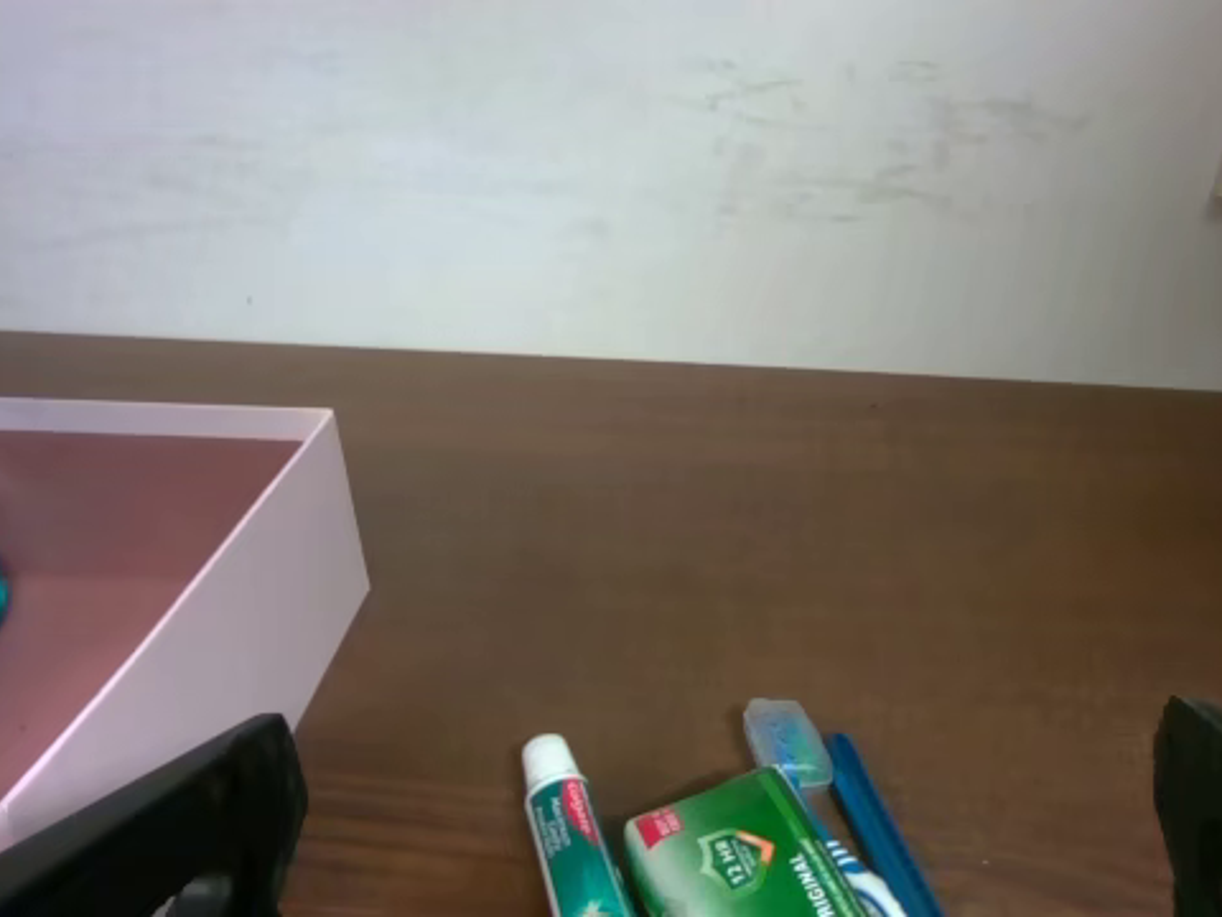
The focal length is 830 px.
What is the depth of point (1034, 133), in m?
0.54
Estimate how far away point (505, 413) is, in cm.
55.0
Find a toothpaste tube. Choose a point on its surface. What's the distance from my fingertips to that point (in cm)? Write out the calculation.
Where the fingertips would meet: pixel (696, 759), depth ≈ 9.5 cm
Toothpaste tube: pixel (579, 867), depth ≈ 24.5 cm
Forward = object depth - fingertip depth = 24.5 - 9.5 = 15.0 cm
Right of the fingertips ≈ -3.5 cm
Down from the fingertips ≈ 8.8 cm
Distance = sqrt(forward^2 + right^2 + down^2) = sqrt(15.0^2 + (-3.5)^2 + 8.8^2) = 17.7 cm
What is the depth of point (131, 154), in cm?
56.6
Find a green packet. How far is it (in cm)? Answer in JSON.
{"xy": [724, 849], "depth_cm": 24.1}
